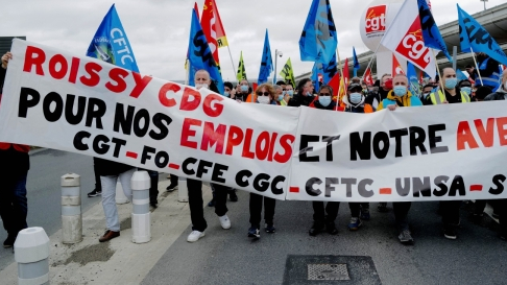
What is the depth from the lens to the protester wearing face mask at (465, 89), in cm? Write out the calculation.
Edge pixels: (460, 80), (471, 100)
Physical span parallel to the image plane ~ 42.2 cm
Span in the image = sqrt((471 - 460)**2 + (100 - 80)**2) = 23 px
Focal length ~ 420 px
Distance from the camera = focal length * physical span / span in the image = 420 * 42.2 / 23 = 770.6 cm
